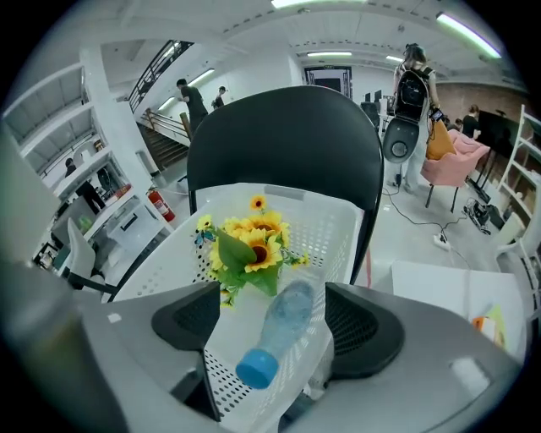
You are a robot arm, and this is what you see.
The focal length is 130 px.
The surface at (183, 227) — depth (cm)?
It's about 20.4 centimeters away.
Is the basket at (338, 228) or the surface at (350, 250) the nearer one?
The surface at (350, 250) sits closer.
The basket at (338, 228) from the surface at (350, 250), distance (cm)?
Estimated: 7.8 centimeters.
